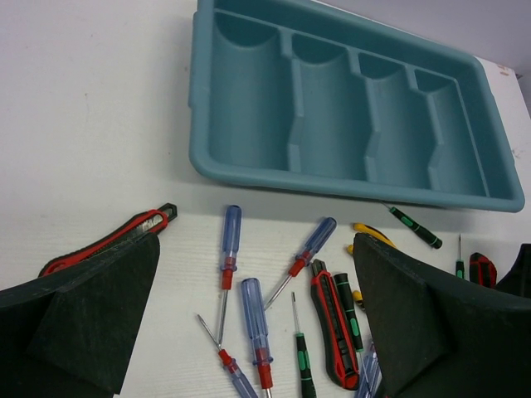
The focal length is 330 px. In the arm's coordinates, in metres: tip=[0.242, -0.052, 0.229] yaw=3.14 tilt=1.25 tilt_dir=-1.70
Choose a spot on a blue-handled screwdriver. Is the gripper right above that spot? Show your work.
Blue-handled screwdriver: pixel (238, 379)
Where the gripper would land: (187, 287)
Offset right in the image ≈ 0.060 m
Offset up in the image ≈ -0.096 m
Image right, in the arm's axes = (cos(yaw), sin(yaw)) = (cos(3.14), sin(3.14)) = (-1.000, 0.002)
Image up, in the arm's axes = (-sin(yaw), cos(yaw)) = (-0.002, -1.000)
Move = offset right × image right + offset up × image up = 0.060 × (-1.000, 0.002) + (-0.096) × (-0.002, -1.000) = (-0.060, 0.096) m
New position = tip + move = (0.242, -0.052) + (-0.060, 0.096) = (0.182, 0.044) m
Length of the move = √((-0.060)² + 0.096²) = 0.113 m
Lined up (within 0.02 m)? 0.113 ≥ 0.02, so no
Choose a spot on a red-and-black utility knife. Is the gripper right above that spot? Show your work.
Red-and-black utility knife: pixel (340, 350)
Where the gripper would land: (187, 287)
Offset right in the image ≈ 0.186 m
Offset up in the image ≈ -0.072 m
Image right, in the arm's axes = (cos(yaw), sin(yaw)) = (cos(3.14), sin(3.14)) = (-1.000, 0.002)
Image up, in the arm's axes = (-sin(yaw), cos(yaw)) = (-0.002, -1.000)
Move = offset right × image right + offset up × image up = 0.186 × (-1.000, 0.002) + (-0.072) × (-0.002, -1.000) = (-0.186, 0.072) m
New position = tip + move = (0.242, -0.052) + (-0.186, 0.072) = (0.056, 0.020) m
Length of the move = √((-0.186)² + 0.072²) = 0.199 m
Lined up (within 0.02 m)? 0.199 ≥ 0.02, so no
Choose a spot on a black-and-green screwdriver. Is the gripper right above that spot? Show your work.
Black-and-green screwdriver: pixel (307, 381)
Where the gripper would land: (187, 287)
Offset right in the image ≈ 0.142 m
Offset up in the image ≈ -0.104 m
Image right, in the arm's axes = (cos(yaw), sin(yaw)) = (cos(3.14), sin(3.14)) = (-1.000, 0.002)
Image up, in the arm's axes = (-sin(yaw), cos(yaw)) = (-0.002, -1.000)
Move = offset right × image right + offset up × image up = 0.142 × (-1.000, 0.002) + (-0.104) × (-0.002, -1.000) = (-0.142, 0.104) m
New position = tip + move = (0.242, -0.052) + (-0.142, 0.104) = (0.100, 0.052) m
Length of the move = √((-0.142)² + 0.104²) = 0.176 m
Lined up (within 0.02 m)? 0.176 ≥ 0.02, so no
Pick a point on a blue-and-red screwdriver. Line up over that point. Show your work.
Blue-and-red screwdriver: pixel (321, 234)
Where the gripper would land: (187, 287)
Offset right in the image ≈ 0.170 m
Offset up in the image ≈ 0.073 m
Image right, in the arm's axes = (cos(yaw), sin(yaw)) = (cos(3.14), sin(3.14)) = (-1.000, 0.002)
Image up, in the arm's axes = (-sin(yaw), cos(yaw)) = (-0.002, -1.000)
Move = offset right × image right + offset up × image up = 0.170 × (-1.000, 0.002) + 0.073 × (-0.002, -1.000) = (-0.170, -0.073) m
New position = tip + move = (0.242, -0.052) + (-0.170, -0.073) = (0.072, -0.125) m
Length of the move = √((-0.170)² + (-0.073)²) = 0.185 m
Lined up to begin with (within 0.02 m)? 0.185 ≥ 0.02, so no
